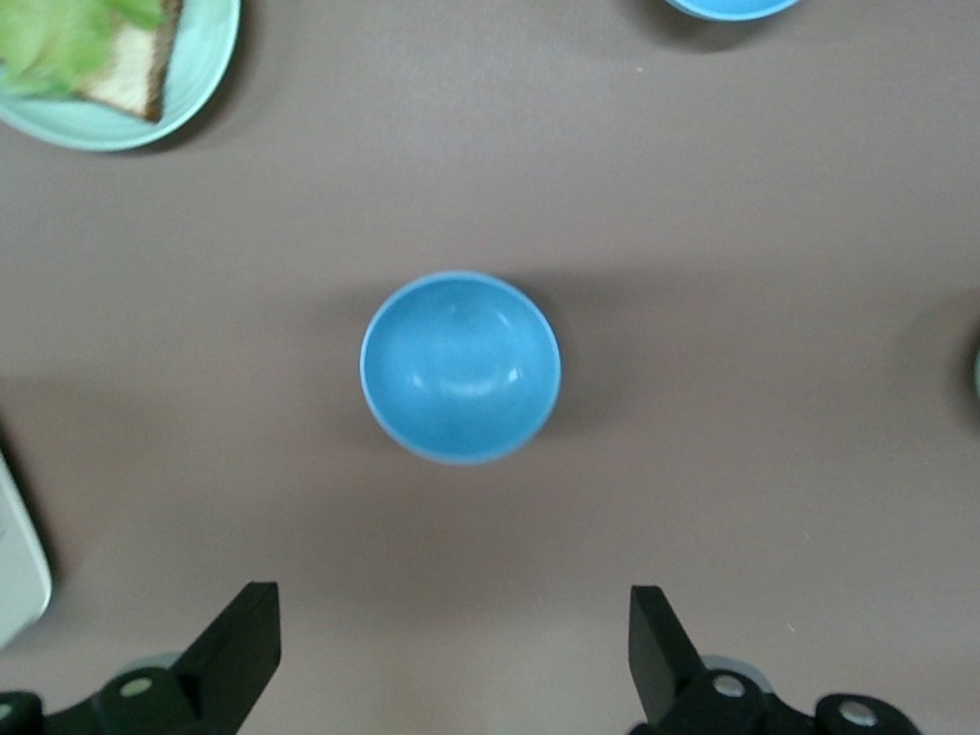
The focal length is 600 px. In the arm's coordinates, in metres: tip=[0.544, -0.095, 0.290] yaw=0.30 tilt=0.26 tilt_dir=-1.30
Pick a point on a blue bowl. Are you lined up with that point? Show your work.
Blue bowl: at (461, 360)
Where the gripper would land: (481, 329)
Gap right in the picture ≈ -0.015 m
Gap up in the picture ≈ -0.024 m
Picture right, in the arm's axes = (cos(yaw), sin(yaw)) = (cos(0.30), sin(0.30)) = (0.955, 0.296)
Picture up, in the arm's axes = (-sin(yaw), cos(yaw)) = (-0.296, 0.955)
Move = gap right × picture right + gap up × picture up = -0.015 × (0.955, 0.296) + (-0.024) × (-0.296, 0.955) = (-0.007, -0.027) m
Target = tip + move = (0.544, -0.095) + (-0.007, -0.027) = (0.537, -0.122) m
Distance to move = √((-0.007)² + (-0.027)²) = 0.028 m
Lined up (within 0.02 m)? 0.028 ≥ 0.02, so no
